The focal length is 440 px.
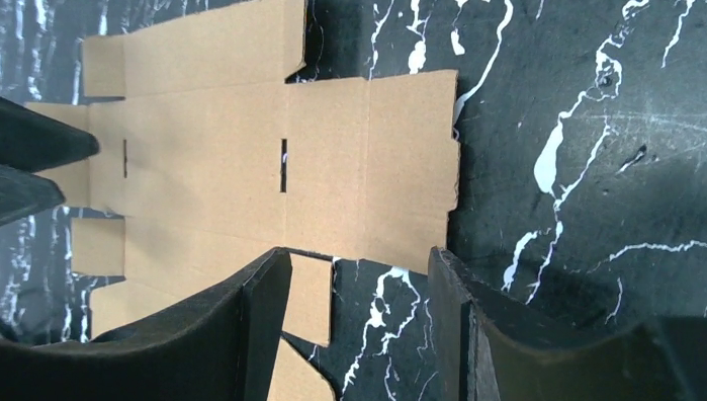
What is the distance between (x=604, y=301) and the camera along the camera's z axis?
0.505ft

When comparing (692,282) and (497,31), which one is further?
(497,31)

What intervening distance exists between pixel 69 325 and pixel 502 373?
48.0cm

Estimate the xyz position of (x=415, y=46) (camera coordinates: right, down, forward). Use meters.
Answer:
(0.028, -0.070, 0.198)

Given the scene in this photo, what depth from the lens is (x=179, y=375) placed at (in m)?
0.066

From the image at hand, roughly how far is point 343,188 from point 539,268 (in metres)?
0.101

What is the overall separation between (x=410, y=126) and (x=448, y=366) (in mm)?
117

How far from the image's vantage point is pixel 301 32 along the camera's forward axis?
0.225 metres

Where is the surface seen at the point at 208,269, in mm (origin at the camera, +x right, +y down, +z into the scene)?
(-94, 45, 293)

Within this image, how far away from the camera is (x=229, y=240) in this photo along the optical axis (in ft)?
0.917

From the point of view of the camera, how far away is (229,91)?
0.904ft

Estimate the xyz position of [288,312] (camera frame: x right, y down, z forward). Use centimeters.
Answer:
(-3.6, 6.3, 24.9)

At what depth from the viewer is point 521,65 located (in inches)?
6.68

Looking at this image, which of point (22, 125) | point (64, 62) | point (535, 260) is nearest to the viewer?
point (535, 260)

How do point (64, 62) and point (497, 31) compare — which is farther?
point (64, 62)

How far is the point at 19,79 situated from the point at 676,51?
57.6cm

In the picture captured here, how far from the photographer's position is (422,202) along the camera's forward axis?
0.632 feet

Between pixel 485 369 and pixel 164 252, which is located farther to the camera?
pixel 164 252

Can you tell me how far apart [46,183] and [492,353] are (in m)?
0.235

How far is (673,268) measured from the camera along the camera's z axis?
14.1 centimetres

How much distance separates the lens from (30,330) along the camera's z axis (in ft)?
1.604

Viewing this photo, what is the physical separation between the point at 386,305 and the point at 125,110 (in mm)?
265

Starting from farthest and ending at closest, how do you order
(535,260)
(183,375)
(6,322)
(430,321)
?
(6,322)
(430,321)
(535,260)
(183,375)
